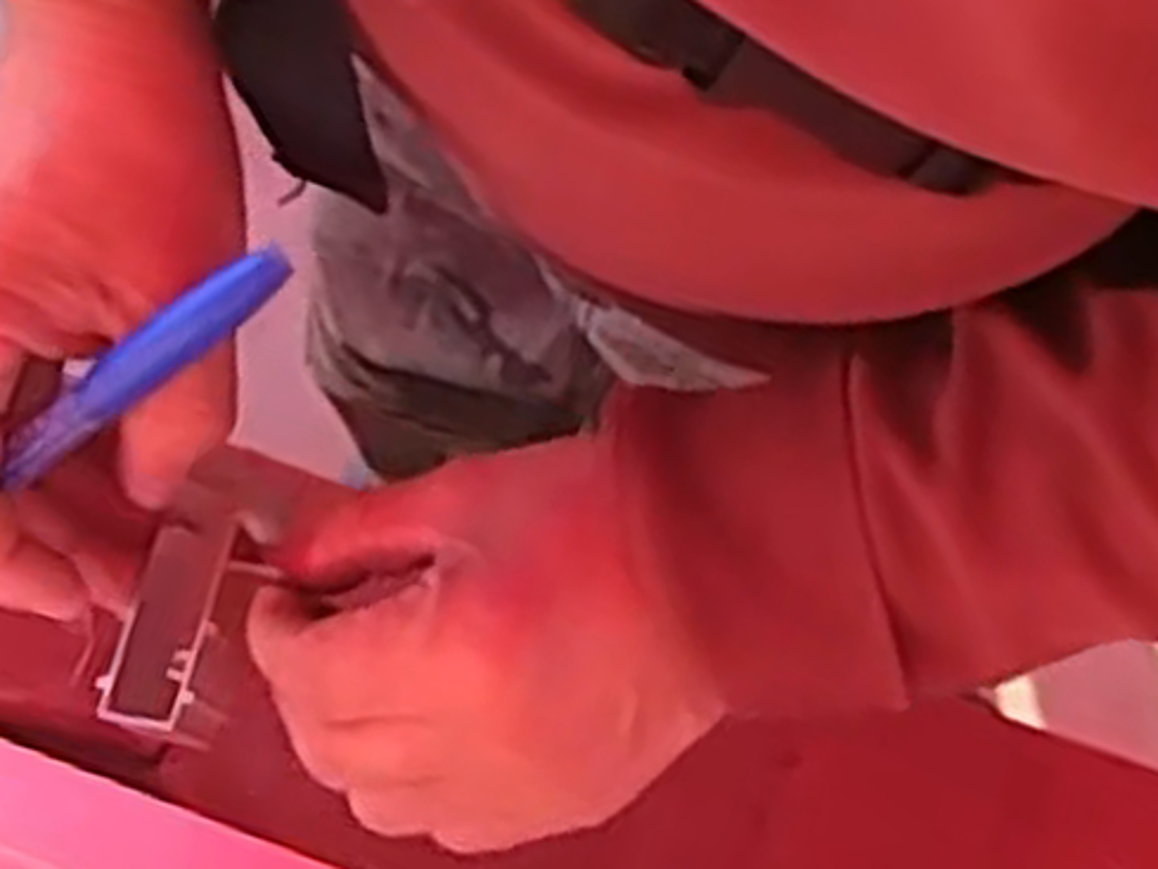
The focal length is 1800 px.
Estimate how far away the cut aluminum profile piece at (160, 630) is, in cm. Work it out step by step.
Edges: (220, 516), (133, 738)
Real size ≈ 5.7 cm
Size in pixels = √((220 - 133)² + (738 - 516)²) = 238 px
Depth = focal length · real size / size in pixels = 1800 · 5.7 / 238 = 43.1 cm
